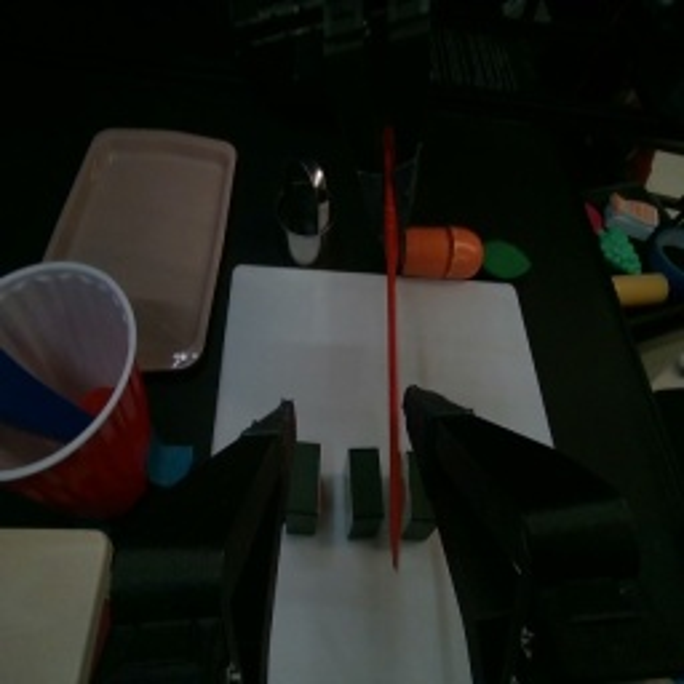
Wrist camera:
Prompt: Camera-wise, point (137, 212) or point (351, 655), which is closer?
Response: Point (351, 655)

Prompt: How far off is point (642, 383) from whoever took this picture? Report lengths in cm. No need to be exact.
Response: ~31 cm

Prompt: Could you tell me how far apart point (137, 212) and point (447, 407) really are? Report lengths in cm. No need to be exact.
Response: ~31 cm

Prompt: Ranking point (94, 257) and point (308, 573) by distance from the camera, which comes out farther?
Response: Point (94, 257)

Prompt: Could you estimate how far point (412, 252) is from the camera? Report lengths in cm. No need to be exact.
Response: ~32 cm

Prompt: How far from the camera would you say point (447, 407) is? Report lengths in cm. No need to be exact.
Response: ~12 cm

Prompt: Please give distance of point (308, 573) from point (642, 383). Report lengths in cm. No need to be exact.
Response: ~27 cm

